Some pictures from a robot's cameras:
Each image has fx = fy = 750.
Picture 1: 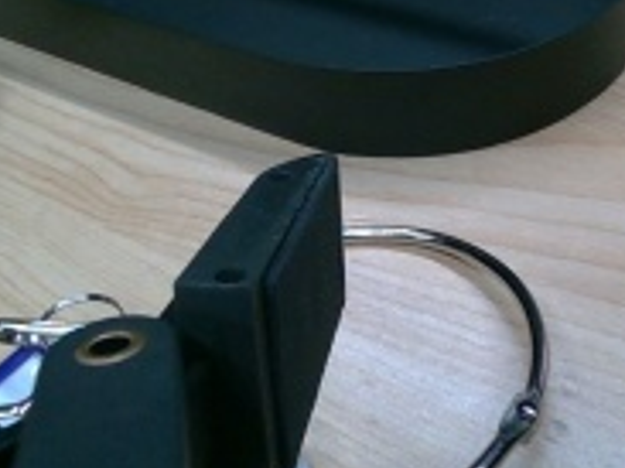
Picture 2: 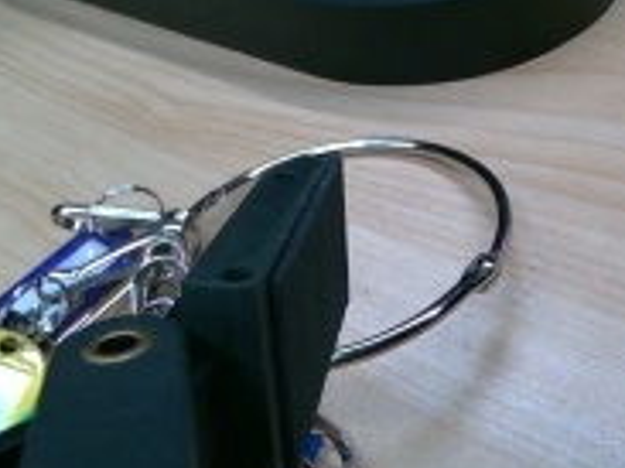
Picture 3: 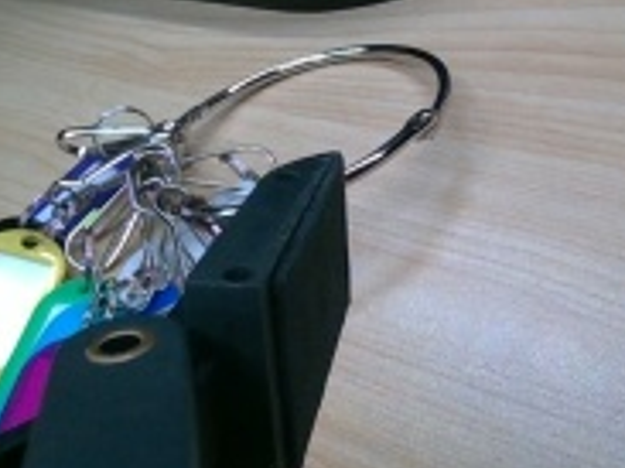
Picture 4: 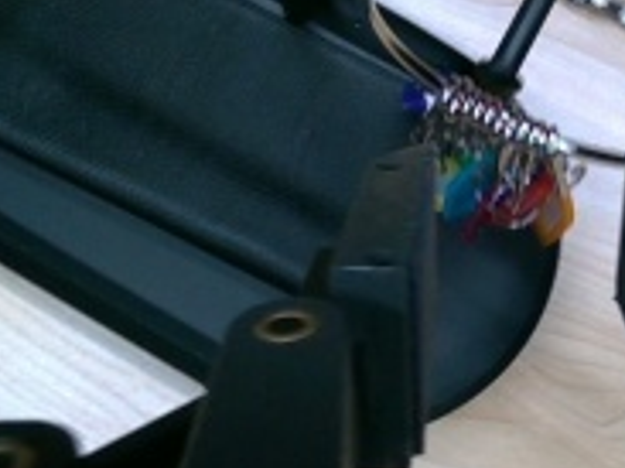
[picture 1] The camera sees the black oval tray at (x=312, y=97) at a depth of 19.8 cm.
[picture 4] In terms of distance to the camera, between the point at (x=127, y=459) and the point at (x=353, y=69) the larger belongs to the point at (x=353, y=69).
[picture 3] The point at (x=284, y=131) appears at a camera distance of 22.4 cm.
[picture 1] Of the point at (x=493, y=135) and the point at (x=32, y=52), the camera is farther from the point at (x=32, y=52).
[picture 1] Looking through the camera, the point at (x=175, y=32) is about 21.2 cm away.
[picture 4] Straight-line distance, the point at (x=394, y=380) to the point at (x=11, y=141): 28.5 cm.
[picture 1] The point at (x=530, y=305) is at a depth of 15.1 cm.
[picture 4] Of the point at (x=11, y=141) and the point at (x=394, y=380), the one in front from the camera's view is the point at (x=394, y=380).
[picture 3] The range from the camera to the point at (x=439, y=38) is 22.9 cm.
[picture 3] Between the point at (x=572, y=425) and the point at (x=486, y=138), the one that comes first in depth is the point at (x=572, y=425).
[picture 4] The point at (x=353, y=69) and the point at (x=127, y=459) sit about 26.1 cm from each other.
